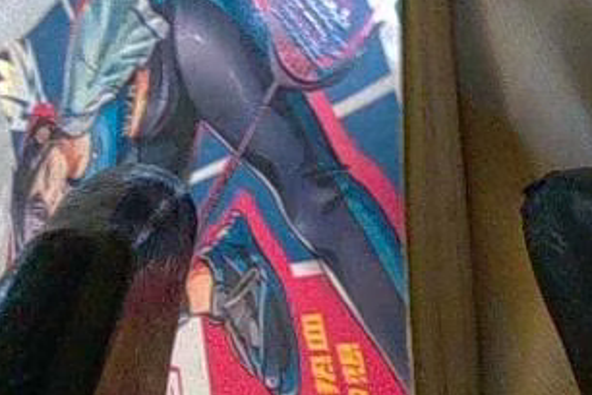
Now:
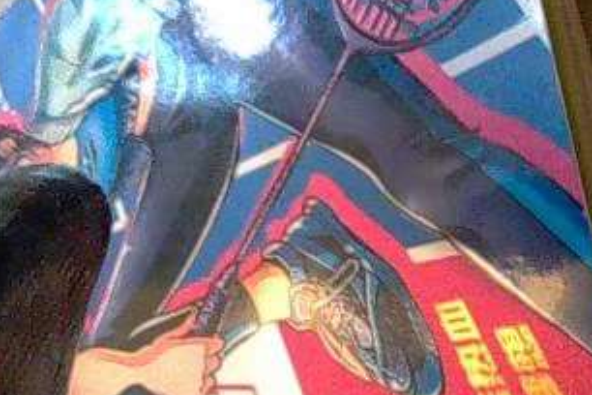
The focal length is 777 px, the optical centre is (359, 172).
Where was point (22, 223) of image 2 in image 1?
on the gripper
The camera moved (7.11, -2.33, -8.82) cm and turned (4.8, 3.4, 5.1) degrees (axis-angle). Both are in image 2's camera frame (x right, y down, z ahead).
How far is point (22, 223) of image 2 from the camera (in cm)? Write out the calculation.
In image 1: it moves with the camera, so can't triangulate
Depth ≈ 7.7 cm
